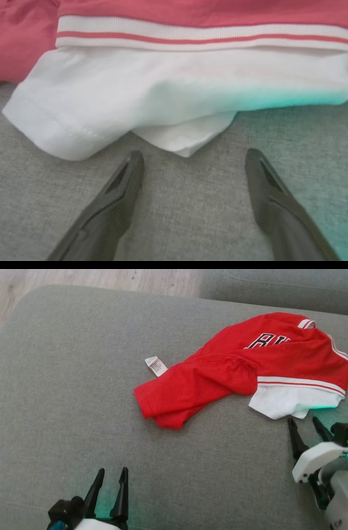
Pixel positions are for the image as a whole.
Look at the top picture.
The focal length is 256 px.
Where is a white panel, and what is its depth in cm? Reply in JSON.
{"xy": [170, 96], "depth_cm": 10.0}
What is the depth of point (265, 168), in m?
0.09
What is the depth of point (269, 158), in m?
0.10
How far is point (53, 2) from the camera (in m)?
0.15
